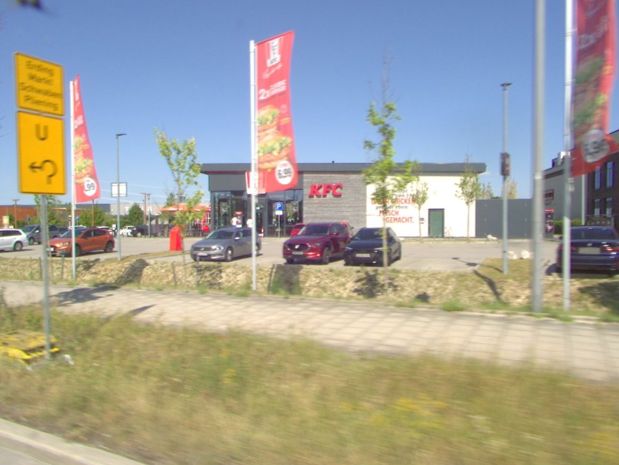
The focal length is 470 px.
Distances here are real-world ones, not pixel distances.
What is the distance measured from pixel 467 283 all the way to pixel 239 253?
1083 centimetres

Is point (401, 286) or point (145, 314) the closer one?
point (145, 314)

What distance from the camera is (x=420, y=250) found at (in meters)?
26.7

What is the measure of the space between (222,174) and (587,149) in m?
35.6

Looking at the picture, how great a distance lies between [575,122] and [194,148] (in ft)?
36.6

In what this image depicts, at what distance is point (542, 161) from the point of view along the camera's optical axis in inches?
280

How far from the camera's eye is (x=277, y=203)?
1567 inches

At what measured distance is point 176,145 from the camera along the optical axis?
50.0ft

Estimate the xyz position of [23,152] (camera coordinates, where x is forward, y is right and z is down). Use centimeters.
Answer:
(503, -321, -86)

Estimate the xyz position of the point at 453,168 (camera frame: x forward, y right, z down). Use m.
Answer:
(38.24, 11.47, -4.96)

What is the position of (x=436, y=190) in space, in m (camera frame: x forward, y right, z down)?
(38.82, 10.35, -3.28)

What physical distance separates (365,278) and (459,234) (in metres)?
24.6

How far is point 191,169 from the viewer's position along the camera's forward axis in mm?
15740

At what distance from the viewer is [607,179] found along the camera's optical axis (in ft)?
136

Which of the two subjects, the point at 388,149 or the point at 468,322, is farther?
the point at 388,149

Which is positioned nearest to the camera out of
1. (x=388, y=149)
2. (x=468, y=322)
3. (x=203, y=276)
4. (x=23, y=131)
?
(x=23, y=131)

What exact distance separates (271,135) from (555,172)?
49.8m

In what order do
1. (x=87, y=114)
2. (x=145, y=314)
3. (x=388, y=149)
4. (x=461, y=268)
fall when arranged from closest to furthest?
(x=87, y=114) < (x=145, y=314) < (x=388, y=149) < (x=461, y=268)

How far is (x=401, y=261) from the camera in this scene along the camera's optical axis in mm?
20489

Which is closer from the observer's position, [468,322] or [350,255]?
[468,322]

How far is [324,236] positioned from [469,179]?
59.2 feet

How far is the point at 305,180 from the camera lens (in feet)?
133

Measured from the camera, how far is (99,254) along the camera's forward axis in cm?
2607
